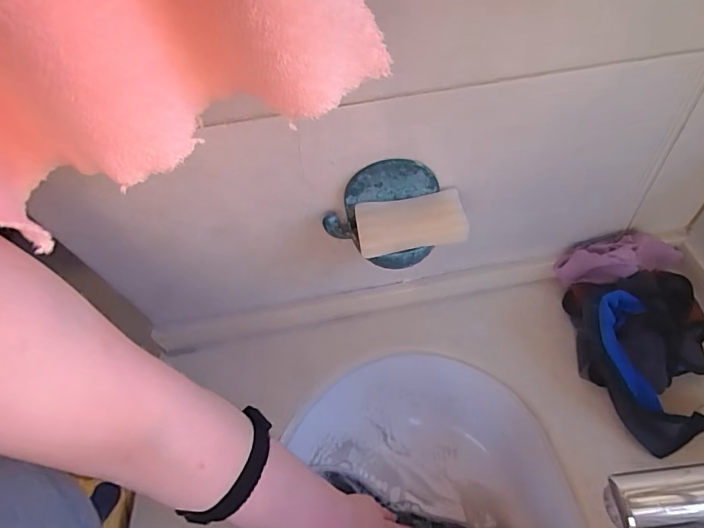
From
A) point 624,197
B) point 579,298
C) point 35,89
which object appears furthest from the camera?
point 579,298

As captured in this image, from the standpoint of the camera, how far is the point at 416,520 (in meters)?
0.577

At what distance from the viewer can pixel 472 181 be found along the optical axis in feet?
1.423

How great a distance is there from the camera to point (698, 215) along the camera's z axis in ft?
1.592

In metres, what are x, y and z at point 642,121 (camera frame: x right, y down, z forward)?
(0.277, -0.136, 0.375)

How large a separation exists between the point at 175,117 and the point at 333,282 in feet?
1.117

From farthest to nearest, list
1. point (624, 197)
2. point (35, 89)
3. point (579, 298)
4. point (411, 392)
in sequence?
1. point (411, 392)
2. point (579, 298)
3. point (624, 197)
4. point (35, 89)

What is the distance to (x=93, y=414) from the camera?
0.300 metres

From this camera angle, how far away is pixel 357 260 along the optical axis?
50.6cm

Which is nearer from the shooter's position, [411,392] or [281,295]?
[281,295]

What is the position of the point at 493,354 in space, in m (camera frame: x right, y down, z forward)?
(0.177, 0.111, 0.538)

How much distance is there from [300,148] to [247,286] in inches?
8.37

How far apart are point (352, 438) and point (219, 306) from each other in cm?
25.1

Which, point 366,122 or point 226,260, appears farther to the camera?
point 226,260

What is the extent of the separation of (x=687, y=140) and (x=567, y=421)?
327mm

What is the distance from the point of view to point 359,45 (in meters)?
0.199

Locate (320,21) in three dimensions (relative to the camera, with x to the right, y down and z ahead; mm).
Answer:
(-13, -103, 180)

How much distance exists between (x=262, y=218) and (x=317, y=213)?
5.3 cm

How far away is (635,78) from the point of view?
333 mm

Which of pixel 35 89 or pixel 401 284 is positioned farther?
pixel 401 284

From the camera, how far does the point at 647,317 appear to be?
17.50 inches

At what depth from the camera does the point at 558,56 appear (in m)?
0.306

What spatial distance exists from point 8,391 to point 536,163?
0.431 metres
